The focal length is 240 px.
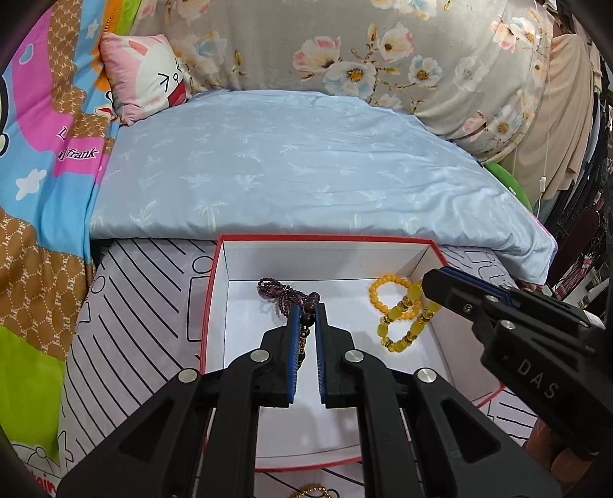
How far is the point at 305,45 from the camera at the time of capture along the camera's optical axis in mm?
653

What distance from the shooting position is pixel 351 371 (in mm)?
71

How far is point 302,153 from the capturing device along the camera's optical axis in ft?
1.373

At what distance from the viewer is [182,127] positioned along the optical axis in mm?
455

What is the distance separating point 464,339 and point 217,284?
0.773 ft

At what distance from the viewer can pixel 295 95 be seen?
78.0cm

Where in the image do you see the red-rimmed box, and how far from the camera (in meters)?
(214, 291), 0.171 meters

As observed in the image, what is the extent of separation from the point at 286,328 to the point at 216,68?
3.300 feet

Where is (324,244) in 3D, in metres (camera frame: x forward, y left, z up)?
(0.225, -0.017, 0.005)

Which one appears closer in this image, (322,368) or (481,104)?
(322,368)

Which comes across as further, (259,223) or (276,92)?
(276,92)

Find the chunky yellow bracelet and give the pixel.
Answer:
[406,326]

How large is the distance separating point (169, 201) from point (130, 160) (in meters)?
0.193

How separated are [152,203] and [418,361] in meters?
0.361

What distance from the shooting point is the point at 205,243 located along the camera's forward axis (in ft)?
0.888

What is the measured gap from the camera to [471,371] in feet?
0.533

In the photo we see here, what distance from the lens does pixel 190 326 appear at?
0.195 meters

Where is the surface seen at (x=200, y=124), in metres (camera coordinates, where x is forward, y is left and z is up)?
(0.475, 0.259, 0.303)

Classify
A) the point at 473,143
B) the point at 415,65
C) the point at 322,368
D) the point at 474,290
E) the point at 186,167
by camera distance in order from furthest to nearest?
the point at 473,143 > the point at 415,65 > the point at 186,167 > the point at 474,290 > the point at 322,368
